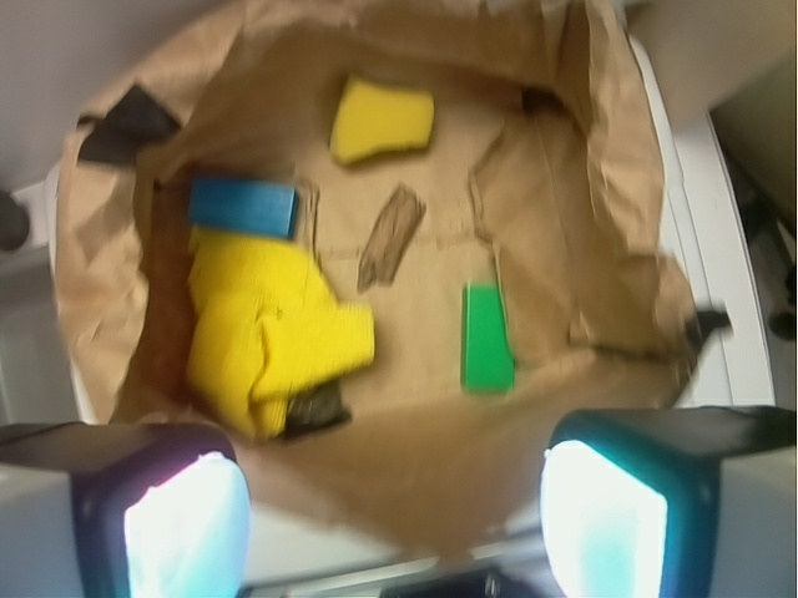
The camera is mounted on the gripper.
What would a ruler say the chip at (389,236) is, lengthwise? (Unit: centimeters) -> It's about 6.9cm long.
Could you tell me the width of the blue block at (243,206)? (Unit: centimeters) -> Looks like 3.2cm.
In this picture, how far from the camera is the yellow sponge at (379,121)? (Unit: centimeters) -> Somewhere near 23.0cm.
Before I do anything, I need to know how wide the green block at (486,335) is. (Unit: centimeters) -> I'd say 2.6cm.
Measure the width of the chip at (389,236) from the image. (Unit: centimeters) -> I'd estimate 2.3cm.
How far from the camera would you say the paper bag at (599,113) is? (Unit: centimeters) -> Maybe 15.6cm.
